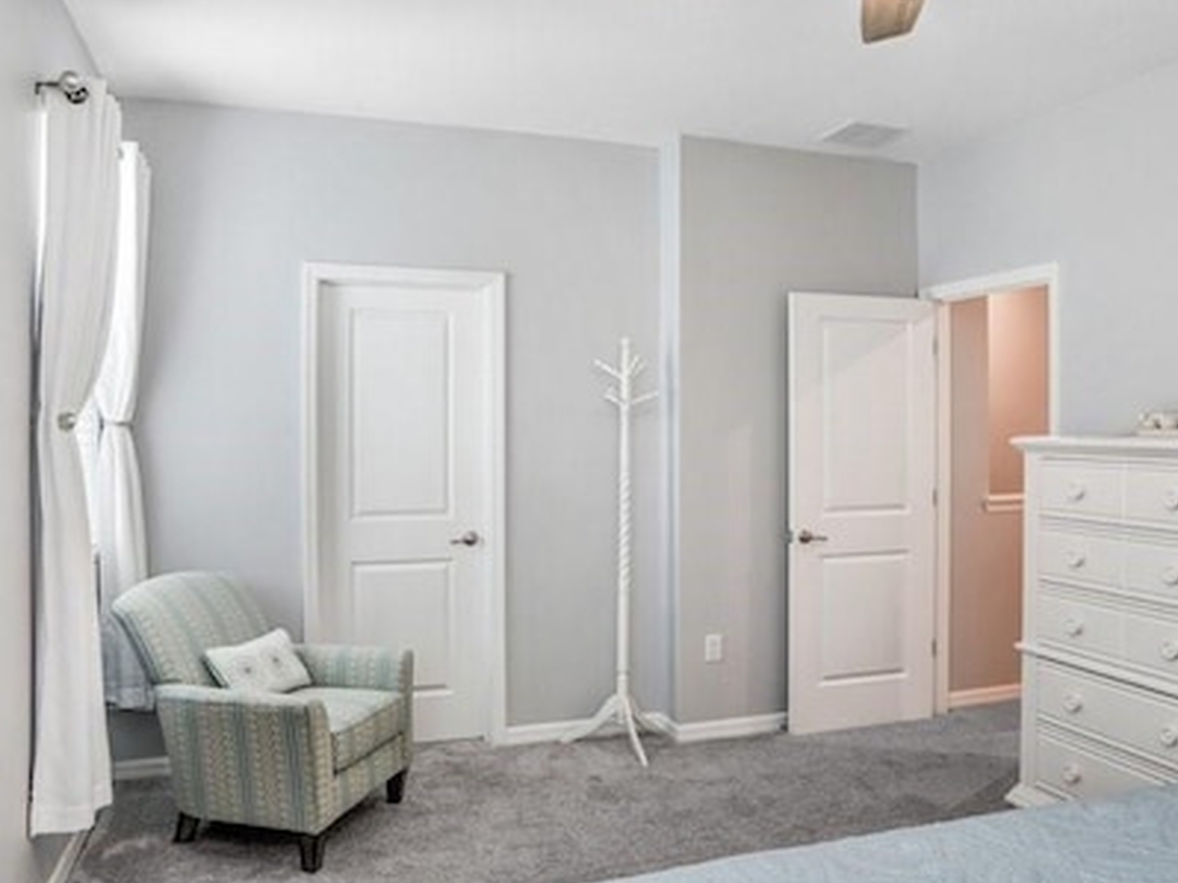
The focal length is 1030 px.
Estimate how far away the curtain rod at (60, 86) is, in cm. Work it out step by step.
Opposite edges: (35, 80), (91, 95)
True size ≈ 15.7 cm
Apparent size = √((91 − 35)² + (95 − 80)²) = 58 px
Distance = focal length × true size / apparent size = 1030 × 15.7 / 58 = 278.8 cm
